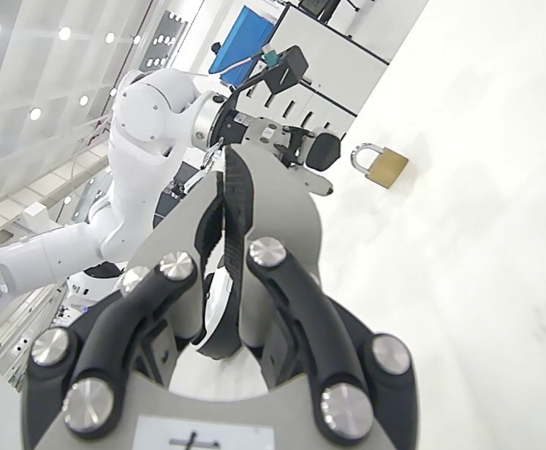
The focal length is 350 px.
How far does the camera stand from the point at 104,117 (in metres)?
6.66

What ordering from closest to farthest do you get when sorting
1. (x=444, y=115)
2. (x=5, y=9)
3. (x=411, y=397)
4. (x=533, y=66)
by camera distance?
(x=411, y=397) → (x=533, y=66) → (x=444, y=115) → (x=5, y=9)

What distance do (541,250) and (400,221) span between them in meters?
0.16

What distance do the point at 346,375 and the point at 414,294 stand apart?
299mm

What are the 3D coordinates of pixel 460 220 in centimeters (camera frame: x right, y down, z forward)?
(16.0, -0.7, 33.1)

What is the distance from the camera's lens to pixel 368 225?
0.46m

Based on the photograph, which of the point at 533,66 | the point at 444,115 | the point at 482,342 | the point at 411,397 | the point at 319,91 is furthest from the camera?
the point at 319,91

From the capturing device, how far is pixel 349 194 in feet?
1.79

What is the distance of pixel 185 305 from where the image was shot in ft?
0.29

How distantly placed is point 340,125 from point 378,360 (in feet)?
7.50

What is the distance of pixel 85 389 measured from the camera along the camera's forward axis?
59 mm

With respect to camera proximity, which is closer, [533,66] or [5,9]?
[533,66]

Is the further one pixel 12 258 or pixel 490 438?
pixel 12 258

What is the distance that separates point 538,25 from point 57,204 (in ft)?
23.53

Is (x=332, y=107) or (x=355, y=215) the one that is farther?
(x=332, y=107)

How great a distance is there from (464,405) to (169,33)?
7290mm

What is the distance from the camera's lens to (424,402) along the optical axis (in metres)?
0.29

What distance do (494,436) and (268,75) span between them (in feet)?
1.11

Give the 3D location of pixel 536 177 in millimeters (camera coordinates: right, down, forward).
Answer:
(190, -36, 280)

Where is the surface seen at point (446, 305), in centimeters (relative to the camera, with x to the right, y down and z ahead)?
(13.3, 6.0, 30.7)

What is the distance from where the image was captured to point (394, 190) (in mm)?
445

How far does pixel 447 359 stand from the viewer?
0.937 ft

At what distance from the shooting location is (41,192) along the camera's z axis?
5.86 meters
